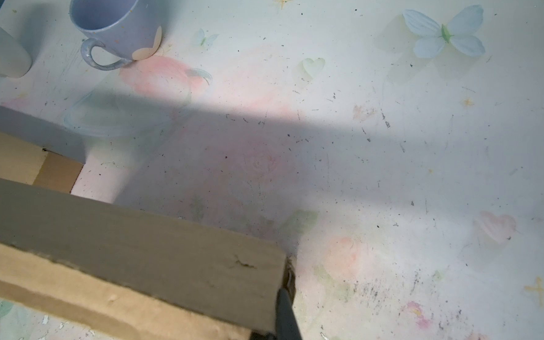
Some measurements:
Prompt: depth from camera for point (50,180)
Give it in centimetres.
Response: 30.0 cm

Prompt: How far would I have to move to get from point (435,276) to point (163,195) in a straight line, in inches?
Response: 14.2 in

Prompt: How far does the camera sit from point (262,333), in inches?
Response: 2.6 in

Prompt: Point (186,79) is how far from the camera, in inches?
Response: 14.0 in

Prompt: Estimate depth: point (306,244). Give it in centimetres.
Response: 25.7 cm

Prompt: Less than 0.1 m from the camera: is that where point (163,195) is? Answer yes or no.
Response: no

